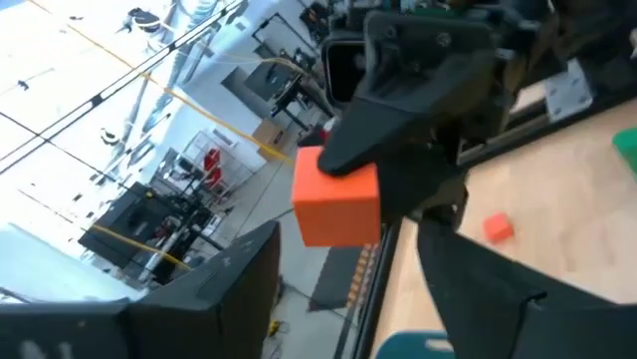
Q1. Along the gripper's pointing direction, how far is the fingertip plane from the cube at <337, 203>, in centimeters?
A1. Approx. 0.8 cm.

